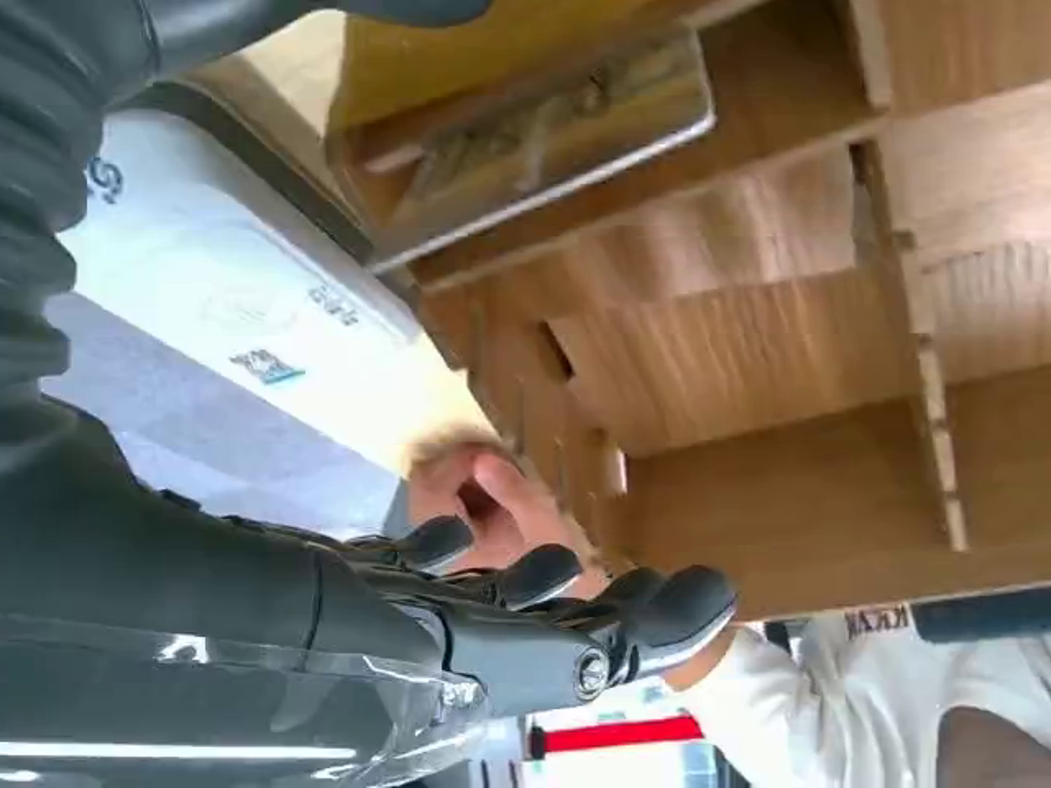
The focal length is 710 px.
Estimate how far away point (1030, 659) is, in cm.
66.6
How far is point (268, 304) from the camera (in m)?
0.248
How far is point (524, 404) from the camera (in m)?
0.199
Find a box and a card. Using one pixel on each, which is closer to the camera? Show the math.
Box: pixel (869, 412), depth ≈ 22.2 cm
Card: pixel (541, 120), depth ≈ 12.0 cm
Compare the depths: 12.0 < 22.2
Closer: card
